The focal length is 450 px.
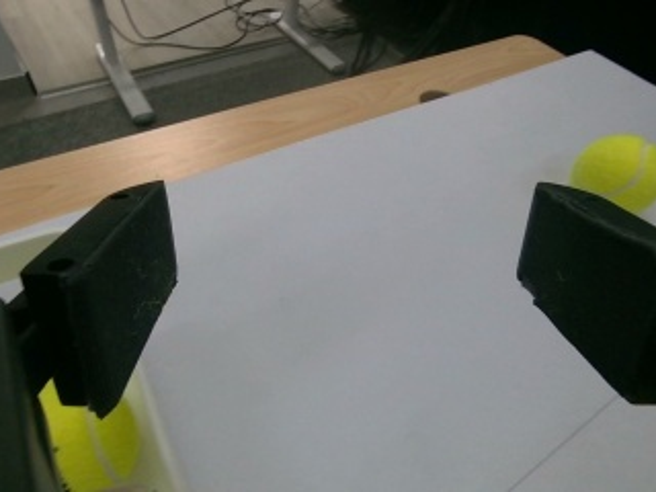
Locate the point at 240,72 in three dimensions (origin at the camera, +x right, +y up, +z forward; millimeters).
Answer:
(-355, 706, 1802)

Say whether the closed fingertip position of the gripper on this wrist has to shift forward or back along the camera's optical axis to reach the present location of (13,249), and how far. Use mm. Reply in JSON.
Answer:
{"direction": "forward", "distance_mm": 89}

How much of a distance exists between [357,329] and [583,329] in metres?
0.207

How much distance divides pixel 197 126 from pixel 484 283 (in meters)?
0.309

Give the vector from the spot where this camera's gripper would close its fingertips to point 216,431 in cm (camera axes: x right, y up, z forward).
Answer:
(-6.3, -10.5, 13.0)

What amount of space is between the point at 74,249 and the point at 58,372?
0.068 feet

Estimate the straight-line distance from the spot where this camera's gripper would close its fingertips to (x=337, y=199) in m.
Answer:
0.256

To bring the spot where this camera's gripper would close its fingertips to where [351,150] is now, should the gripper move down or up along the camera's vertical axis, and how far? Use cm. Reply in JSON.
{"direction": "up", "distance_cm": 8.2}

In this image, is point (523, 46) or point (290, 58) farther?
point (290, 58)

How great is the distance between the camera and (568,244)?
8.8cm

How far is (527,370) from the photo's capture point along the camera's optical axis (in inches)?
11.03

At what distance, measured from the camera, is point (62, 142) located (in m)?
1.404

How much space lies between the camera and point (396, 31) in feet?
6.310

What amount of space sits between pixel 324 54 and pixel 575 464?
1922 mm

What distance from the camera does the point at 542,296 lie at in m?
0.097

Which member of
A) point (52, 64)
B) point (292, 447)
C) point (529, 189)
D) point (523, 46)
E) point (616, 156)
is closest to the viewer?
point (292, 447)

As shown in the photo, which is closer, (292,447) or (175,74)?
(292,447)

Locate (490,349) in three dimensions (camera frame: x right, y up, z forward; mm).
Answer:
(105, -67, 287)

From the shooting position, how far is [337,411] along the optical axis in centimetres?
25.2

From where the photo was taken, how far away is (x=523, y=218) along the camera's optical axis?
37.0cm

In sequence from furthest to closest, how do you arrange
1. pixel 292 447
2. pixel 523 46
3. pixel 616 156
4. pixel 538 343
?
pixel 523 46 > pixel 616 156 > pixel 538 343 > pixel 292 447

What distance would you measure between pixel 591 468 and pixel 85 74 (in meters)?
1.929

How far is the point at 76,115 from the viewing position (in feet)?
4.910

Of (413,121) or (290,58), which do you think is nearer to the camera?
(413,121)

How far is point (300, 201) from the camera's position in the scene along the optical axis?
357 mm

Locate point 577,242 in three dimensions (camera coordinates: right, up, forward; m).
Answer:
(0.048, 0.001, 0.086)

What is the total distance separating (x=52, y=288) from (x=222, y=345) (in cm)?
21.3
